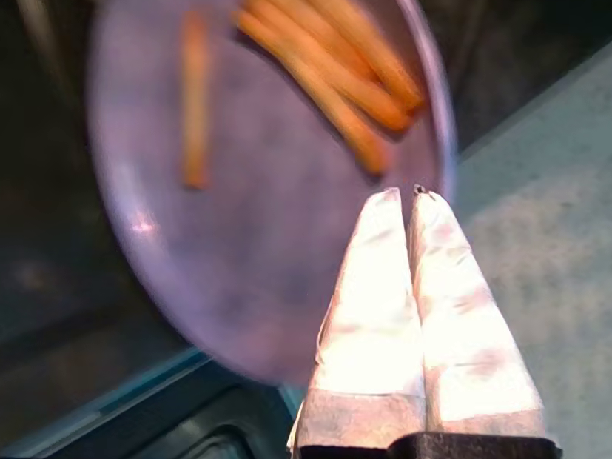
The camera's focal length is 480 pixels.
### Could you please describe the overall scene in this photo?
A gripper with two pale, wrapped fingers points toward a round purple plate. Several orange-brown sticks that look like fries or breadsticks lie on the plate, with one set apart from the others. The surroundings include dark areas, a grey-green surface on the right and a dark object with a bluish edge at the bottom left.

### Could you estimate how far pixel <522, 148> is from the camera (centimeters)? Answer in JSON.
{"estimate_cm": 20.3}

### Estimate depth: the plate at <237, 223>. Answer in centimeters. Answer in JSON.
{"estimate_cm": 22.1}

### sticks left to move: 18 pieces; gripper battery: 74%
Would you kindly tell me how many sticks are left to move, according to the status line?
There are 18 pieces left to move.

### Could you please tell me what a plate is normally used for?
Holding or serving food.

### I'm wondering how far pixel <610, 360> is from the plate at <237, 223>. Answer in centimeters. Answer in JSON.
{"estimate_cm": 17.9}

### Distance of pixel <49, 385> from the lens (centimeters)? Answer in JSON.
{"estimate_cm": 26.7}

